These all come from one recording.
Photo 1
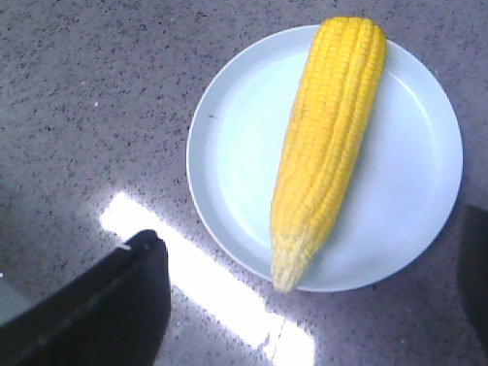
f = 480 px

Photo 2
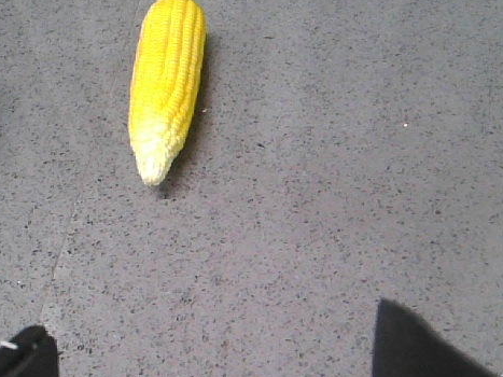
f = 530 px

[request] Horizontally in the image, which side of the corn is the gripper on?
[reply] Right.
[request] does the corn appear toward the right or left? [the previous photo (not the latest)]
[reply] Right.
